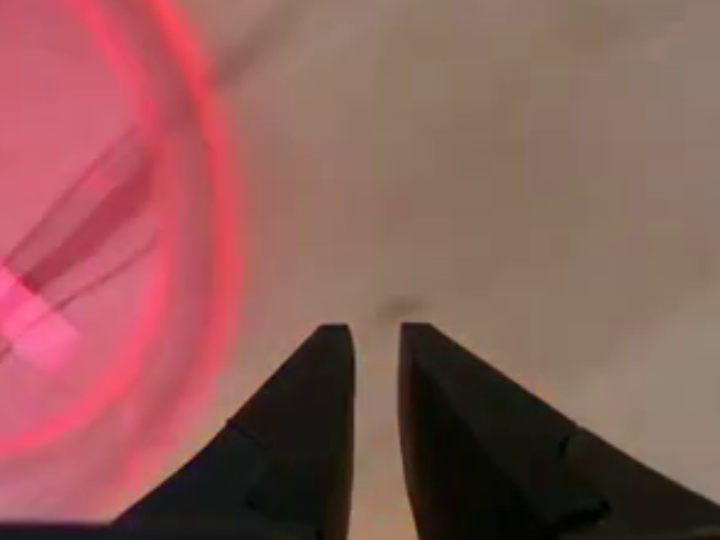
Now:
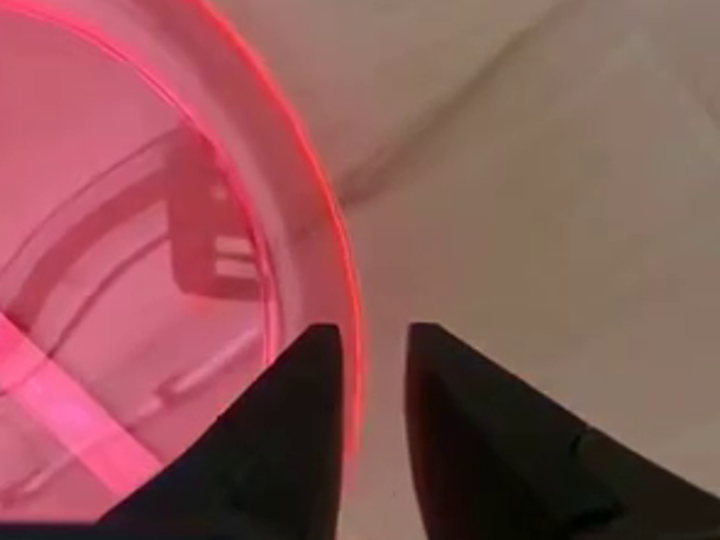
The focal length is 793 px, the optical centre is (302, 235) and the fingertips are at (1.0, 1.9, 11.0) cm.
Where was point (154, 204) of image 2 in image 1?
[62, 94]
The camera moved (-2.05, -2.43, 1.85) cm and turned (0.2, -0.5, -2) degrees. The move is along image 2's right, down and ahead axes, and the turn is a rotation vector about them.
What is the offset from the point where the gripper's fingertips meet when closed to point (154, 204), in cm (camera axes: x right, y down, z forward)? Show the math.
Same point in image 1: (62, 94)
Lens distortion: small
Without the rotation = (62, 94) rotated by (-0.2, 0.5, 2) degrees = (75, 89)
Shift in y = 89 − 204 = -115 px
Pixels from centre = 89 − 235 = -146 px
Depth = (focal length × move down − pixels from centre × move ahead) ÷ shift = (793 × (-2.43) − (-146) × 1.85) ÷ (-115) = (-1926.99 − (-270.1)) ÷ (-115) = -1656.89 ÷ (-115) = 14.4 cm
Right of the camera = (x − centre x) × depth ÷ focal length = (154 − 302) × 14.4 ÷ 793 = -2.7 cm
Down from the camera = (y − centre y) × depth ÷ focal length = (204 − 235) × 14.4 ÷ 793 = -0.6 cm
From the fingertips = (right, down, depth) − fingertips = (-2.7, -0.6, 14.4) − (1.0, 1.9, 11.0) = (-3.7, -2.5, 3.4) cm
Between the fingers? no
